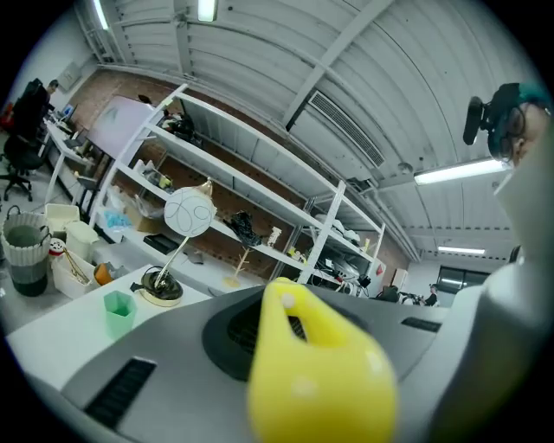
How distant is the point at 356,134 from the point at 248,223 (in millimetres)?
1659

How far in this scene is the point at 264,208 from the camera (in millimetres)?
1703

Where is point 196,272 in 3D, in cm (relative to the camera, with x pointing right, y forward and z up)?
(-65.1, 89.4, -41.7)

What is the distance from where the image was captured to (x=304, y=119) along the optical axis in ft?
4.614

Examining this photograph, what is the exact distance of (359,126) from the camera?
140.5 centimetres

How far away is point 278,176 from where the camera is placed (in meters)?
1.704

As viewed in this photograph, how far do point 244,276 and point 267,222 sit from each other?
0.733 m

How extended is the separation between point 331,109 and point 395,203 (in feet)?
8.095

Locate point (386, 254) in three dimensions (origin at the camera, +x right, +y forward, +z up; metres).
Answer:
(2.833, 2.842, -0.917)

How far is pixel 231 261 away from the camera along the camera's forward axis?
5.192 feet

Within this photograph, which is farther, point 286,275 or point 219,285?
point 286,275

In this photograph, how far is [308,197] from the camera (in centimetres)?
187.3

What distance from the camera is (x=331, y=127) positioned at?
4.617ft

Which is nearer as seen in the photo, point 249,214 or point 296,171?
point 249,214

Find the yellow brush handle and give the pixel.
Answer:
[316,371]

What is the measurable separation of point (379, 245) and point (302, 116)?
2.007m

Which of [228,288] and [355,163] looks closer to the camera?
[228,288]

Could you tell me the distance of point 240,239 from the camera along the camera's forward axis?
0.954m
